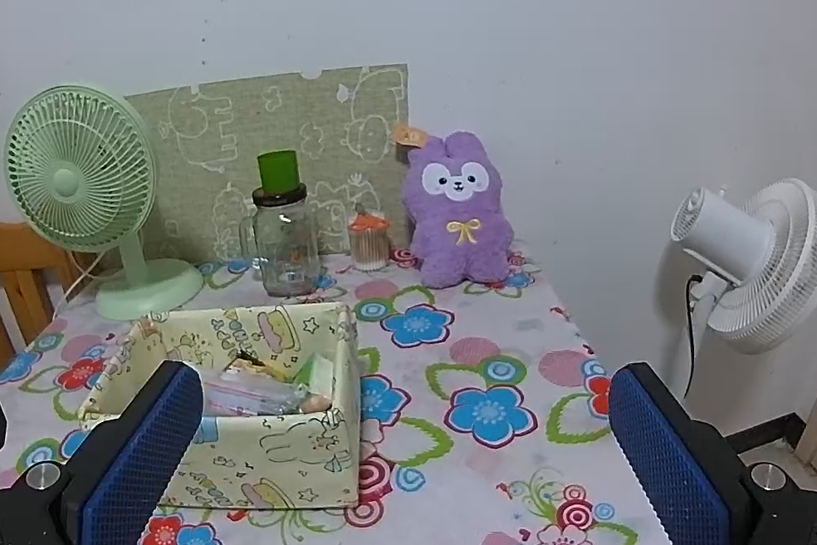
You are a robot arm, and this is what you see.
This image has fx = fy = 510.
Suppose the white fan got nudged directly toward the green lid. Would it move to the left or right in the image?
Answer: Left
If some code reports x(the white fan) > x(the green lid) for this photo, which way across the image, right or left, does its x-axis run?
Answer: Right
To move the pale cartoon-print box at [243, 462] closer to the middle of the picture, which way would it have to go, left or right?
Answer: Right
